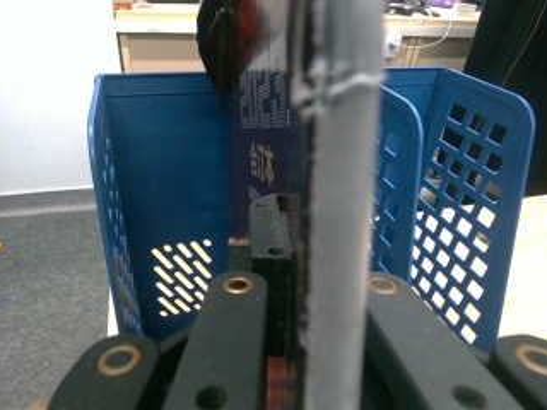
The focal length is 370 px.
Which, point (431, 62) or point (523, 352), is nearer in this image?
point (523, 352)

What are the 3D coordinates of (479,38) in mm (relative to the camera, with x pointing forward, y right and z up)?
(1383, 744, 605)

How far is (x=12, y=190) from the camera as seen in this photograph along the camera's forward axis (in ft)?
4.586

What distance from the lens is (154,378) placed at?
0.186ft

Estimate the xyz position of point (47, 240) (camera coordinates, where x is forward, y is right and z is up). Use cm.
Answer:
(133.2, -85.3, -13.2)

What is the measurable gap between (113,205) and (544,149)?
181.1 cm

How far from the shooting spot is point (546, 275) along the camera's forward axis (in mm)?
520

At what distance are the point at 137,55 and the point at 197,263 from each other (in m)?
1.201

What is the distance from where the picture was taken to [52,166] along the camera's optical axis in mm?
1397

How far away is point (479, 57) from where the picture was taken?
4.671ft

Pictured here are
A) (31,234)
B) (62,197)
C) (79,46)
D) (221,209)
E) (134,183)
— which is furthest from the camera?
(62,197)

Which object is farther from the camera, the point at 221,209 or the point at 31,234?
the point at 31,234

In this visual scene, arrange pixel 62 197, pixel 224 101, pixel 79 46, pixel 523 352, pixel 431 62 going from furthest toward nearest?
pixel 431 62 → pixel 62 197 → pixel 79 46 → pixel 224 101 → pixel 523 352

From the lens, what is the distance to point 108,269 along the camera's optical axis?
164 millimetres

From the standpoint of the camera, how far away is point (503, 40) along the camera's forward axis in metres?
1.384

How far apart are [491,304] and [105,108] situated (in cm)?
29.1

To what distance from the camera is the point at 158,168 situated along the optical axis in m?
0.252

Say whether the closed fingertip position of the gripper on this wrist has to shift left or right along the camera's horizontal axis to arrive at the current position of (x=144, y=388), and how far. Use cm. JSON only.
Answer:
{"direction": "left", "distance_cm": 2.2}

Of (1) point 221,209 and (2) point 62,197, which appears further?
(2) point 62,197

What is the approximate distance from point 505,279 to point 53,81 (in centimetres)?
142.2

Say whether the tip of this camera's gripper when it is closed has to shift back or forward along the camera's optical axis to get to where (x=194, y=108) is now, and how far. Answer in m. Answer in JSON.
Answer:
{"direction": "forward", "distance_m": 0.124}

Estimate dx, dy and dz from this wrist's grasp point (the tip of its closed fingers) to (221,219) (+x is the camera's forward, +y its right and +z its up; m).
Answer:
(0.180, -0.045, -0.005)

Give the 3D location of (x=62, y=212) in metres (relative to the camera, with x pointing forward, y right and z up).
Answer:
(1.472, -0.876, -0.032)

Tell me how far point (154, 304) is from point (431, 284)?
0.794ft

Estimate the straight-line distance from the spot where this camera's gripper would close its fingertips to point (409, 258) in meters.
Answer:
0.139

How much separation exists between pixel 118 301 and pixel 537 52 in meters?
1.663

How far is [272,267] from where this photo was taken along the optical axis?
3.36 inches
